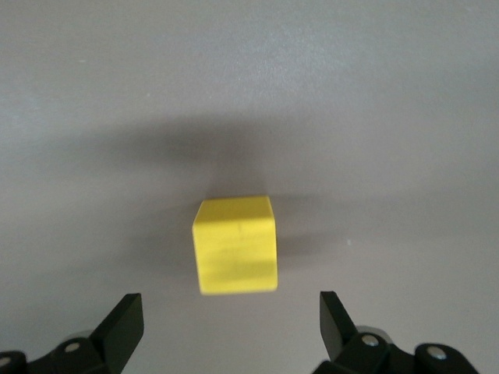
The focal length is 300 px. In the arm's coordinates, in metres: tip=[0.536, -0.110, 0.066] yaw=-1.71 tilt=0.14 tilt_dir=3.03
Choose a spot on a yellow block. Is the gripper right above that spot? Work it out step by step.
Yellow block: pixel (235, 227)
Spot straight below the gripper: (233, 272)
Gap right in the picture: about 0.002 m
Gap up in the picture: about 0.030 m
Picture right, in the arm's axes = (cos(yaw), sin(yaw)) = (cos(-1.71), sin(-1.71)) = (-0.139, -0.990)
Picture up, in the arm's axes = (-sin(yaw), cos(yaw)) = (0.990, -0.139)
Move = gap right * picture right + gap up * picture up = 0.002 * (-0.139, -0.990) + 0.030 * (0.990, -0.139) = (0.029, -0.006) m
Target = tip + move = (0.536, -0.110) + (0.029, -0.006) = (0.565, -0.116) m
Distance to move = sqrt(0.029^2 + (-0.006)^2) = 0.030 m
Lined up (within 0.02 m)? 0.030 >= 0.02, so no
